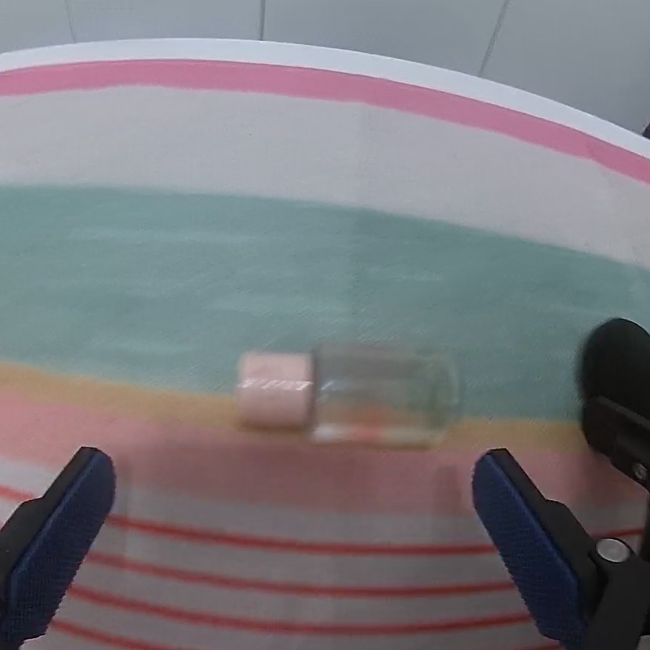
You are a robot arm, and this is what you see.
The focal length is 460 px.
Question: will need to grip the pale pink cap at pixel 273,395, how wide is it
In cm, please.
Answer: 2.0cm.

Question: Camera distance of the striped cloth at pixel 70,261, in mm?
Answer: 161mm.

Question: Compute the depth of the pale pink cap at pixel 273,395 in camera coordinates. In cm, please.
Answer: 12.0cm.

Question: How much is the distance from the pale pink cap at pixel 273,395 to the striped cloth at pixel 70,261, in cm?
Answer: 10.0cm.

